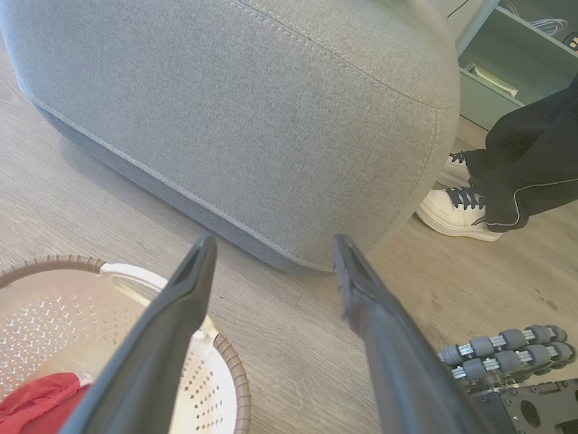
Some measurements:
depth at the spot at pixel (398,169) (millimetres) ... 278
the spot at pixel (1,263) z distance from camera (millimetres) ... 355
more remote of the spot at pixel (262,355) and the spot at pixel (576,58) ... spot at pixel (576,58)
